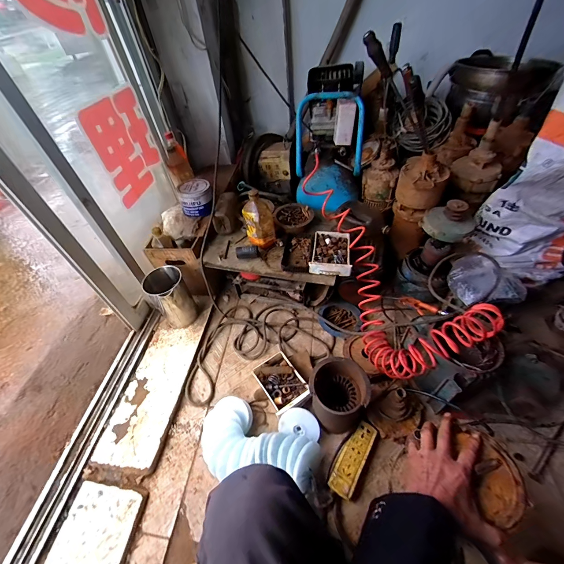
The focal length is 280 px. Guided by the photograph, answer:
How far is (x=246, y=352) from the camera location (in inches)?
39.93

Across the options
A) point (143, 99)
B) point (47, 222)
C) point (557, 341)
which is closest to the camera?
point (47, 222)

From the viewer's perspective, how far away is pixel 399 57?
152.9cm

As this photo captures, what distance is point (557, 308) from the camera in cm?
100.1

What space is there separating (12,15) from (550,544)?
169.8cm

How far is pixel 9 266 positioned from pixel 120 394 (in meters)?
0.993

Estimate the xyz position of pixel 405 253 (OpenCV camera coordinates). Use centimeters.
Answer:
(54.2, -12.5, 123.4)

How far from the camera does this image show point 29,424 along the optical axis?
86.8 centimetres

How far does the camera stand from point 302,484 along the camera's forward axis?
0.694 meters

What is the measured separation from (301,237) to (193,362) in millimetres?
598

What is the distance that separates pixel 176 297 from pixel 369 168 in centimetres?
95.3

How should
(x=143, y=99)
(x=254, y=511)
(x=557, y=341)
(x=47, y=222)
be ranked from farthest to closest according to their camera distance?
(x=143, y=99) → (x=557, y=341) → (x=47, y=222) → (x=254, y=511)

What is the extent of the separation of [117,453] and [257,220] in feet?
2.710

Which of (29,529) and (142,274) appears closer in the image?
(29,529)

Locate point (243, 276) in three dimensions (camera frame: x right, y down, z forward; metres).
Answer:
(-0.148, -0.021, 1.078)

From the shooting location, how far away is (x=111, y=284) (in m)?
0.953

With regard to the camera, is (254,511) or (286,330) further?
(286,330)

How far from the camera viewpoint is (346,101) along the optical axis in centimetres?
106.0

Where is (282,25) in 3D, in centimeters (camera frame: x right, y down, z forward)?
(0.1, -120.0, 131.8)

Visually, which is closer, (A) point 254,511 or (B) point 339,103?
(A) point 254,511

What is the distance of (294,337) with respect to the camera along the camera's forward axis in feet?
3.434

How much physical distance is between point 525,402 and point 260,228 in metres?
0.883

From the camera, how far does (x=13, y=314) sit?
115.1 centimetres
